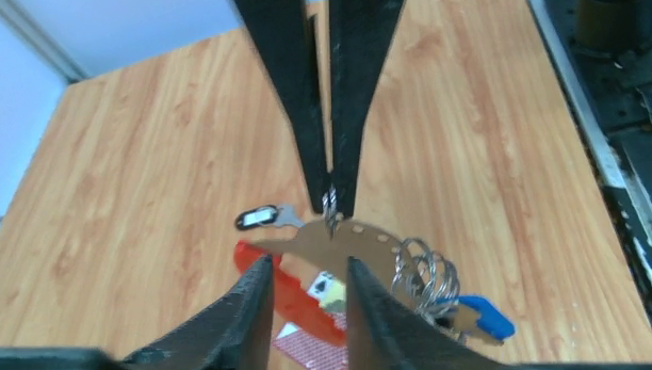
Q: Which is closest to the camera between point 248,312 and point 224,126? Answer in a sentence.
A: Point 248,312 is nearer.
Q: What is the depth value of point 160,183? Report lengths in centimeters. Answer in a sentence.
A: The camera is 54.7cm from point 160,183.
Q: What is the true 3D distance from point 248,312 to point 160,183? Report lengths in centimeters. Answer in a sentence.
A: It comes to 48.7cm.
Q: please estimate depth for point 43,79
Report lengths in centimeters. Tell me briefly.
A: Depth: 77.7cm.
